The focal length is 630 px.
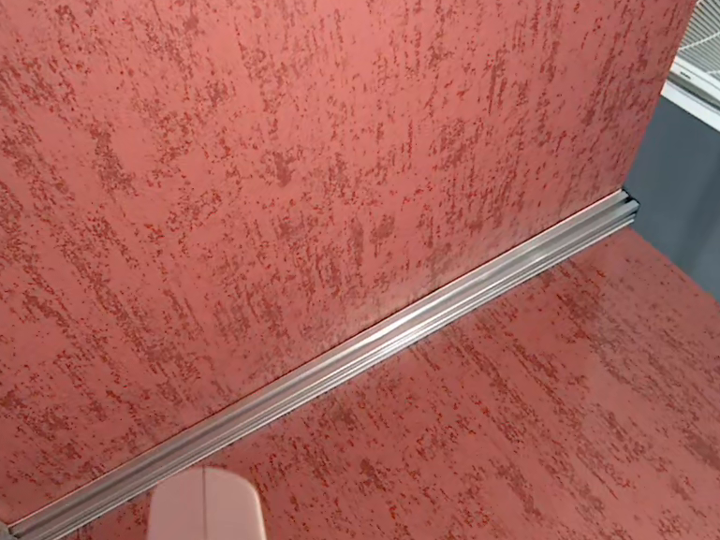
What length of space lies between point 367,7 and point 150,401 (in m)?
0.479

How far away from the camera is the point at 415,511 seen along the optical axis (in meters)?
0.787

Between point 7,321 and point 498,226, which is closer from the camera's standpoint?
point 7,321

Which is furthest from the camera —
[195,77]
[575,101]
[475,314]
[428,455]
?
[475,314]

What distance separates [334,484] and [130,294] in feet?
1.211

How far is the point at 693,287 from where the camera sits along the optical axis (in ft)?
3.092

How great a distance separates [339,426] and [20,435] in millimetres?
407

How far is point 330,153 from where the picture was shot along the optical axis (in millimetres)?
615

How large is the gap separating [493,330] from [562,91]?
311 mm

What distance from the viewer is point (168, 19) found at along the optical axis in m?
0.435

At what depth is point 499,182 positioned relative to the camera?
2.650 feet

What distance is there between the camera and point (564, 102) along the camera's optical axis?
2.502ft

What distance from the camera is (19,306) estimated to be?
0.528 metres

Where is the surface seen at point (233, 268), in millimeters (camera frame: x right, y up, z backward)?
(-134, 1, -650)

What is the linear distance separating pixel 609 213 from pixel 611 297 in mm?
114

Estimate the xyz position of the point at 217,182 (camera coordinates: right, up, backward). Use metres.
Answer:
(-0.130, 0.074, -0.558)

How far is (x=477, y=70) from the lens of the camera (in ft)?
2.129

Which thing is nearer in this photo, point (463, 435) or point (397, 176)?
point (397, 176)

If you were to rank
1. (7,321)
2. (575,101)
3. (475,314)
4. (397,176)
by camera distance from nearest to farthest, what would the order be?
1. (7,321)
2. (397,176)
3. (575,101)
4. (475,314)

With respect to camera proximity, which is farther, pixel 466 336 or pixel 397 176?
pixel 466 336

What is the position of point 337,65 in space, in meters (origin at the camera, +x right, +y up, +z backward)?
(-0.023, 0.160, -0.547)

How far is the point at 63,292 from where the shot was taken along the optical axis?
0.545 m

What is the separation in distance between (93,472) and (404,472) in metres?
0.401
